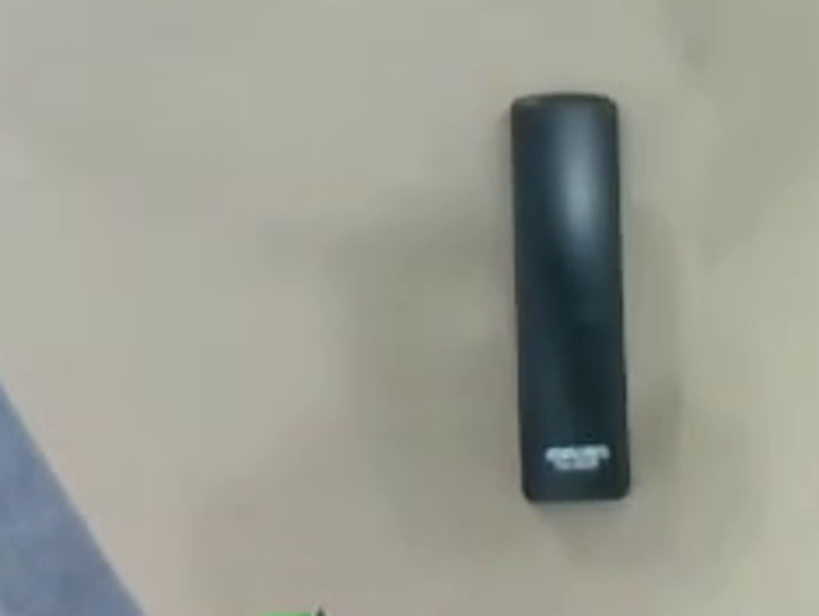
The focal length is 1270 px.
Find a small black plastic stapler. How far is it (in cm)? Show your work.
Position in the image: (565, 302)
Opposite edges: (563, 92), (576, 501)
Size in pixels = √((576 − 563)² + (501 − 92)²) = 409 px
Real size ≈ 11.0 cm
Distance = focal length × real size ÷ size in pixels = 1270 × 11.0 ÷ 409 = 34.2 cm
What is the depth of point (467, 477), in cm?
37.6
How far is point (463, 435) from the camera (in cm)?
37.7
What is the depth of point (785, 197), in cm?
38.4
